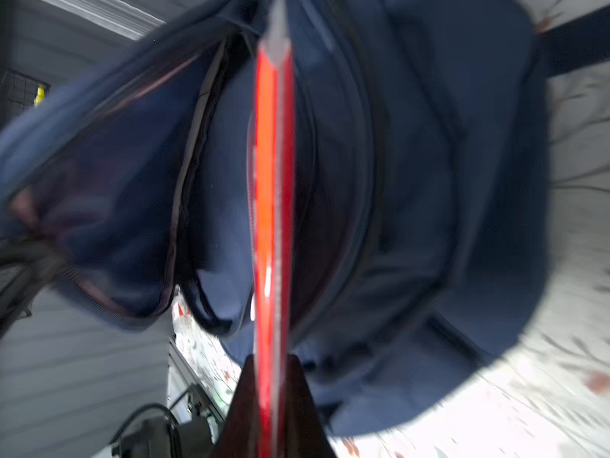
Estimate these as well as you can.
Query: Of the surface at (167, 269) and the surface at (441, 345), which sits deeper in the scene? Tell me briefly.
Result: The more distant is the surface at (167, 269).
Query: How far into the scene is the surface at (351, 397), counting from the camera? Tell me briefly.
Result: 6 inches.
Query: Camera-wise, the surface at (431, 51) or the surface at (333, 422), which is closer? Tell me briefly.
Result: the surface at (431, 51)
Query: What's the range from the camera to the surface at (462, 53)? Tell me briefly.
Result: I'd say 5 inches.
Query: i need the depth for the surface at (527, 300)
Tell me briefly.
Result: I'd estimate 6 inches.
